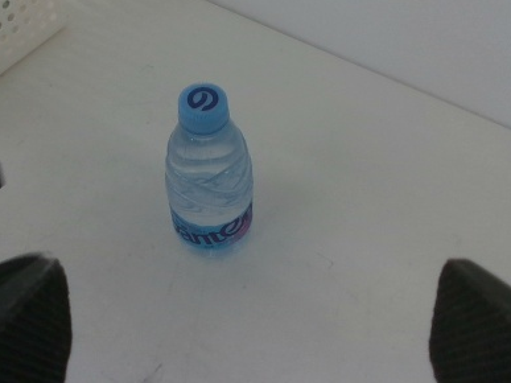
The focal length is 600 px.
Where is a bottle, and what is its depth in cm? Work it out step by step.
Pixel: (209, 160)
Endpoints: (167, 169), (251, 169)
Size in pixels = 251 − 167 = 84 px
Real size ≈ 6.1 cm
Distance from the camera = focal length × real size / size in pixels = 600 × 6.1 / 84 = 43.6 cm
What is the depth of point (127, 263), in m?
0.495
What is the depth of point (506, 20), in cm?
48.8
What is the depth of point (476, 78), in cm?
54.7
